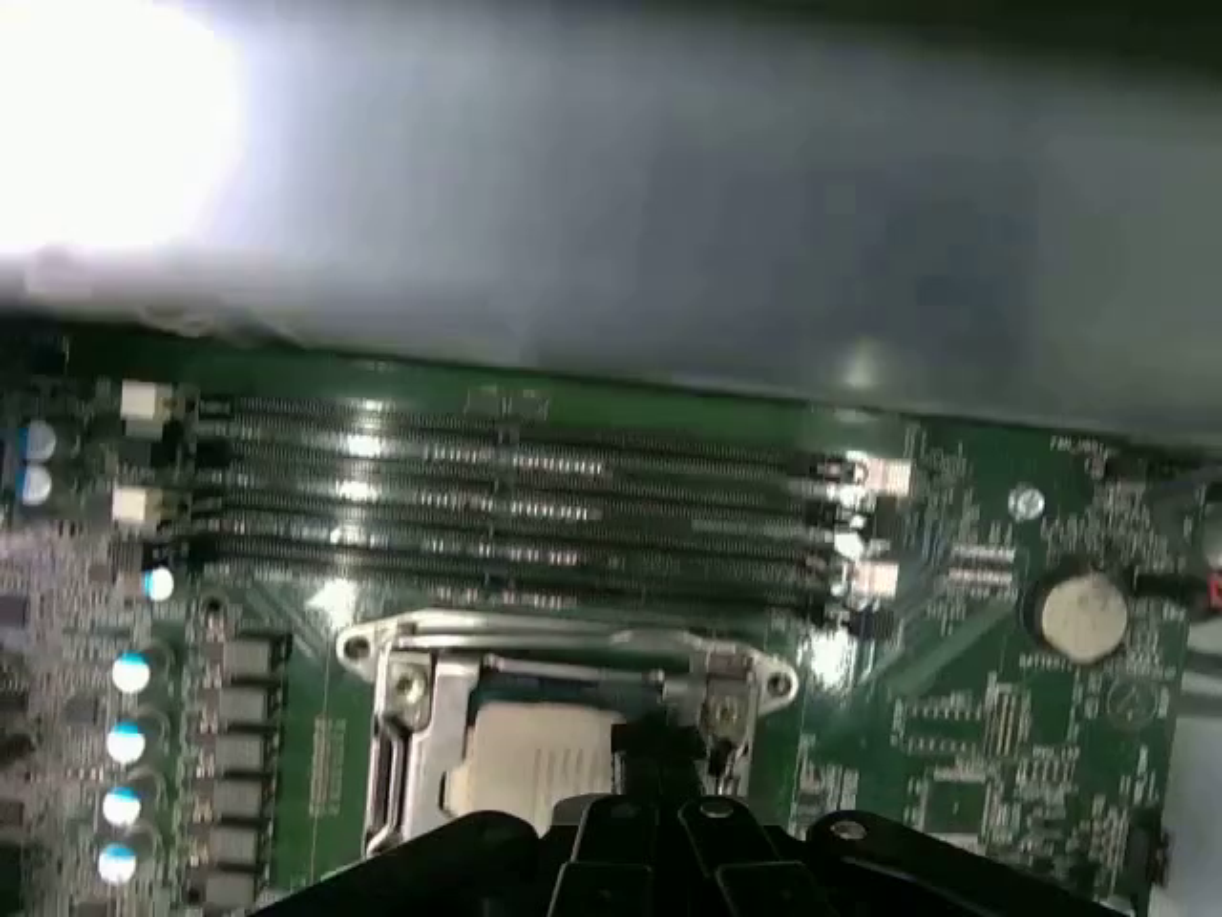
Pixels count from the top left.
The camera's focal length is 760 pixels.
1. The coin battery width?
~0.022 meters
